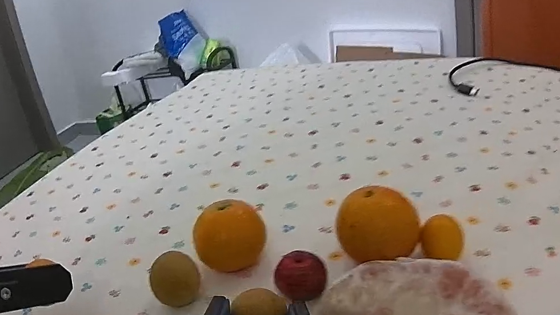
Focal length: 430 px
Query: Measure the width of the brown-green round fruit near <175, 278> from the image. In mm, please. Return JSON.
Result: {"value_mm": 26}
Query: How far does the camera sit from the small dark red-brown round fruit near <302, 271>? In mm, please. Return JSON.
Result: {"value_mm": 197}
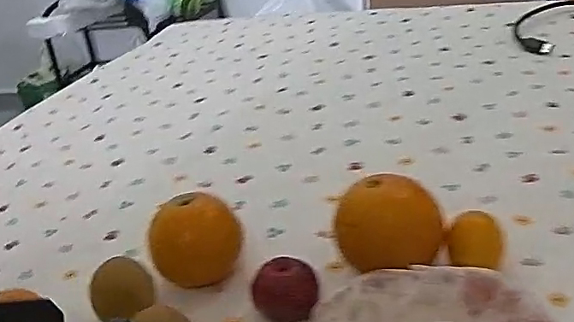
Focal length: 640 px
Query: Measure the width of the small dark red-brown round fruit near <287, 283> from the image. In mm, please. Return JSON.
Result: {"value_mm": 24}
Query: How far does the camera sit from the small dark red-brown round fruit near <287, 283>? In mm, please. Return JSON.
Result: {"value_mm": 229}
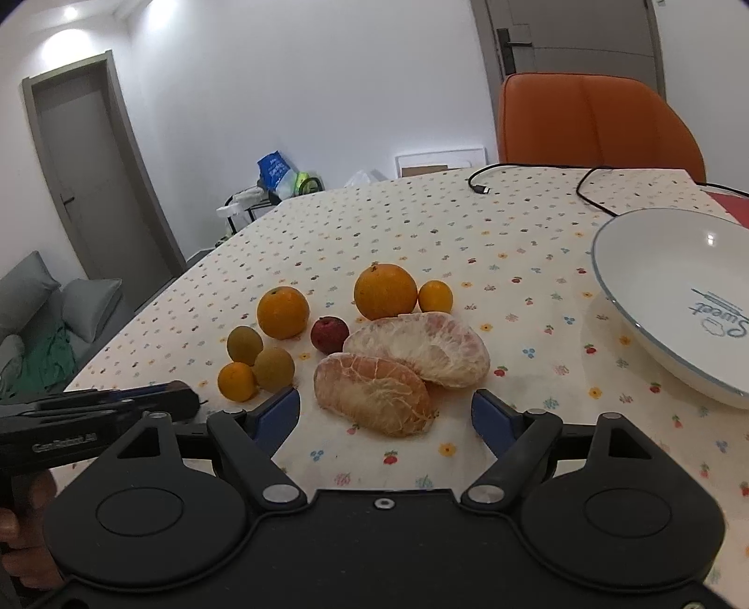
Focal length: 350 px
Query: Measure the width of the red apple near <328, 332> from the image. In mm, please. Return JSON.
Result: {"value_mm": 23}
Query: How far does the camera sit from the white plate? In mm, please. Return JSON.
Result: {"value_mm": 199}
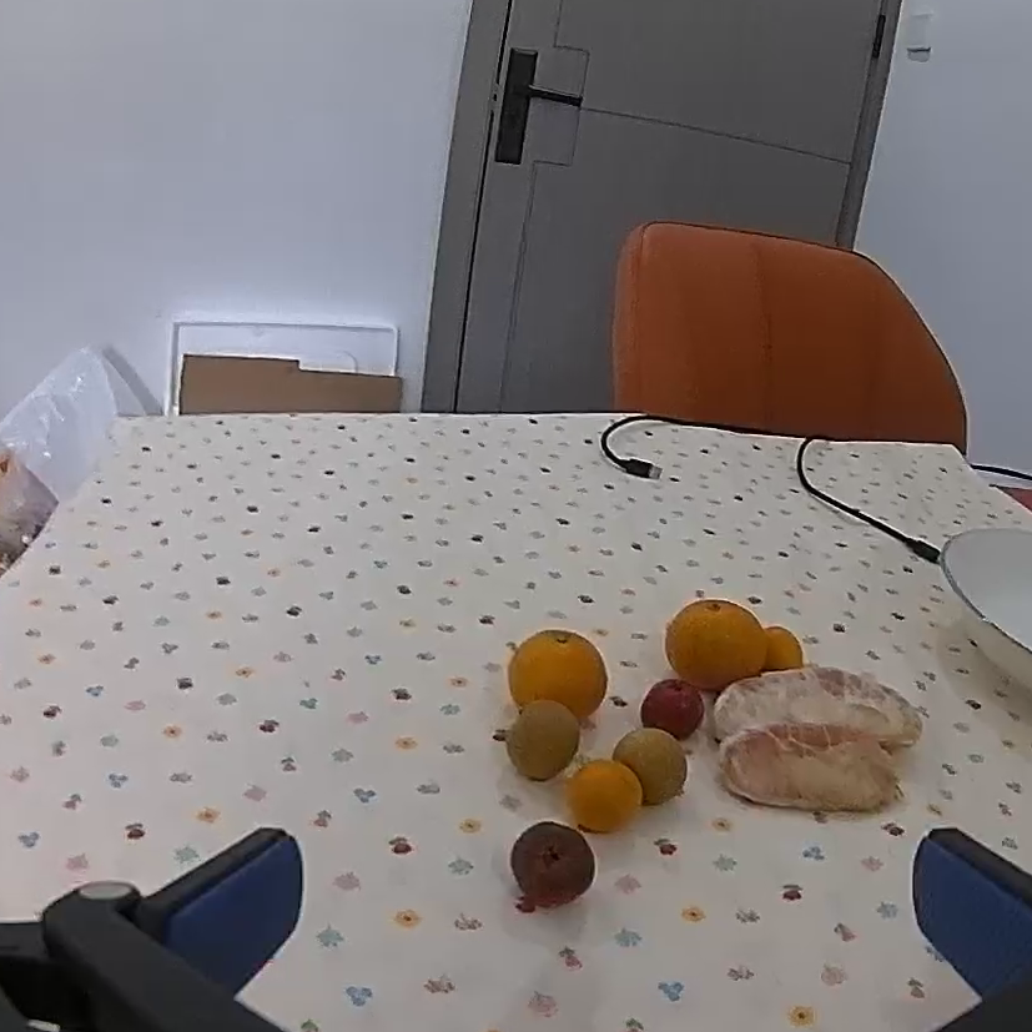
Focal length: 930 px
Query: Measure the width of the dark brown fruit near <549, 861> from the image. In mm, please. Return JSON.
Result: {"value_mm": 25}
Query: How far does the camera sit from the dark brown fruit near <549, 861>? In mm, please. Return JSON.
Result: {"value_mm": 277}
